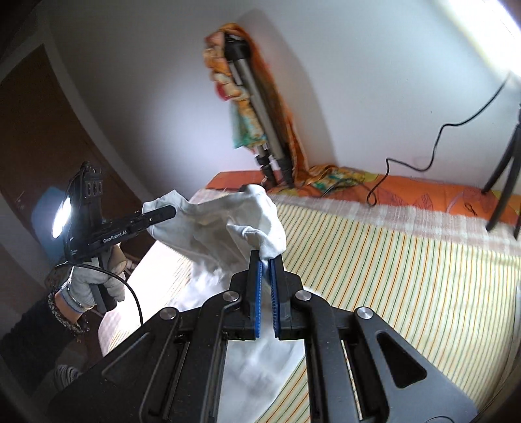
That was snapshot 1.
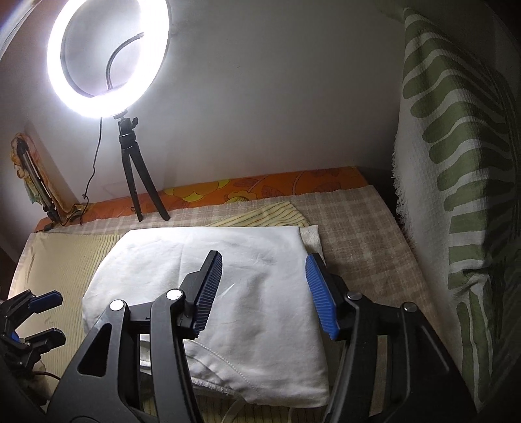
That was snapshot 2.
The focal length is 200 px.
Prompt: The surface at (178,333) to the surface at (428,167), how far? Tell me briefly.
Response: About 15.9 in apart.

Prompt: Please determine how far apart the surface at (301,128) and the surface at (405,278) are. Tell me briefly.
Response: Roughly 13.1 in in a straight line.

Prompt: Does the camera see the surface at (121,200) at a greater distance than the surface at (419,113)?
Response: Yep

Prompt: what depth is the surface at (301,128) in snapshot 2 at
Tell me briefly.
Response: Maybe 14.8 in.

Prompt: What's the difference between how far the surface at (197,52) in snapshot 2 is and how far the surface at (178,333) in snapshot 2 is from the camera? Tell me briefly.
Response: by 7.6 in

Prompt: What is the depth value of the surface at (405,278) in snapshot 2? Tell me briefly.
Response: Around 9.3 in.

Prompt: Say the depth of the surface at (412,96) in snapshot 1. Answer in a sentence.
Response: I'd estimate 7.5 in.

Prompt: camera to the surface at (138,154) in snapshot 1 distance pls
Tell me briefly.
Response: Close to 40.2 in.

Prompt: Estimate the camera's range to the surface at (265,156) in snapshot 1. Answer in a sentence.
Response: I'd estimate 15.6 in.

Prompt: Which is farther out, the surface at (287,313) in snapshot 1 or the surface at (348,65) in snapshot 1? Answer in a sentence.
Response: The surface at (348,65) in snapshot 1 is deeper.

